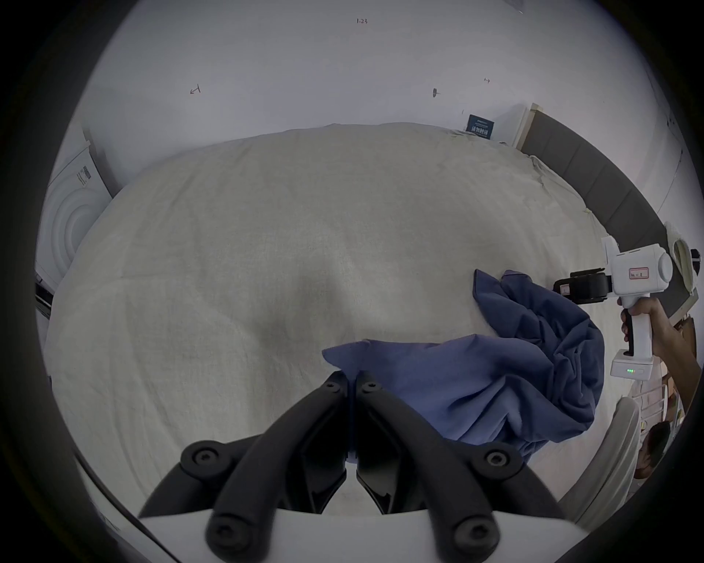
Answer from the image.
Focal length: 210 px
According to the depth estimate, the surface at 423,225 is 310 mm from the camera.
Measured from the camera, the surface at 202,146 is 614 mm away.
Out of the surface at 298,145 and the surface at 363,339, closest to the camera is the surface at 363,339.
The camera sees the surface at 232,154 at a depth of 485 mm.
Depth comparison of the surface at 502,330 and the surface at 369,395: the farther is the surface at 502,330.
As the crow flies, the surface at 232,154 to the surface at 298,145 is 211 mm.
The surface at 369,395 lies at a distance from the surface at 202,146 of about 1055 mm.
